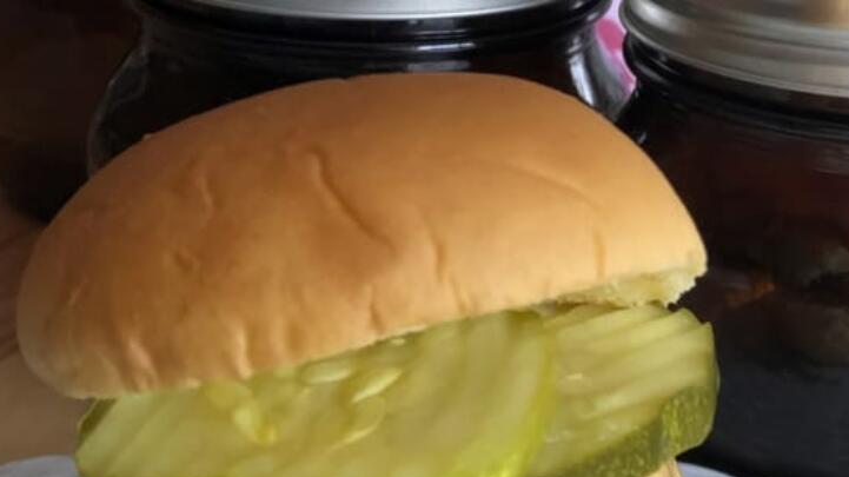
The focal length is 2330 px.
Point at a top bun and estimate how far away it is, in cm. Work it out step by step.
Pixel: (342, 230)
Edges: (25, 287), (660, 172)
Span in pixels = √((660 - 25)² + (287 - 172)²) = 645 px
Actual span ≈ 8.1 cm
Depth = focal length · actual span / span in pixels = 2330 · 8.1 / 645 = 29.3 cm
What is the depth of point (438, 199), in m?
0.29
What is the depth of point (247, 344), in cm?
28.7
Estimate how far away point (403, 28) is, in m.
0.37
